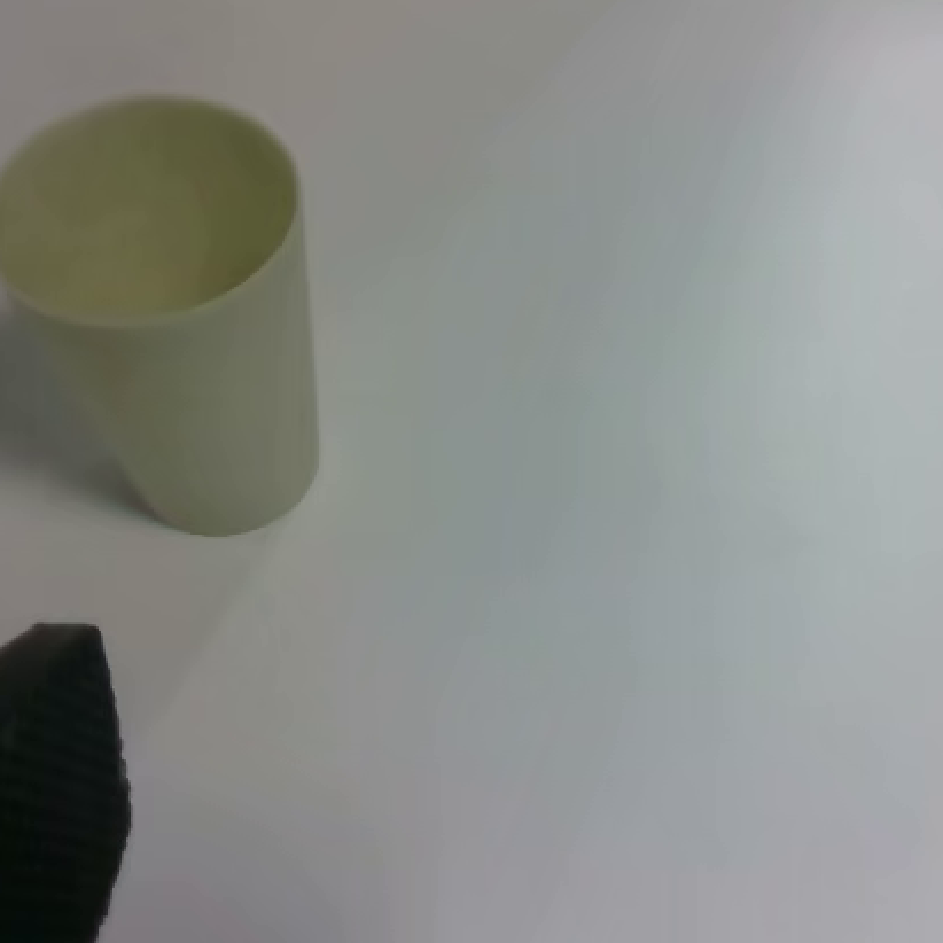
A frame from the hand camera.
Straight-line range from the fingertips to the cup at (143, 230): 275 millimeters.
